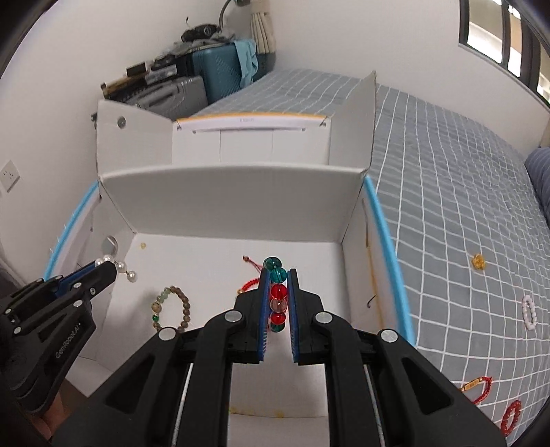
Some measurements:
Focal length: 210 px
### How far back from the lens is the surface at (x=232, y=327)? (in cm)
approx. 6.7 centimeters

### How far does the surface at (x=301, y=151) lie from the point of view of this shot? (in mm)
approx. 411 millimeters

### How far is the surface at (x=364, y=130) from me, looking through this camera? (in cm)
approx. 20.5 centimeters

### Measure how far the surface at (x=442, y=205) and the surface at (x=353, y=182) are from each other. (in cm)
approx. 30.3 centimeters

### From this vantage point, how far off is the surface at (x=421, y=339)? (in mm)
approx. 187 millimeters

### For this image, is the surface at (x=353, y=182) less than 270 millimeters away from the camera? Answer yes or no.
yes

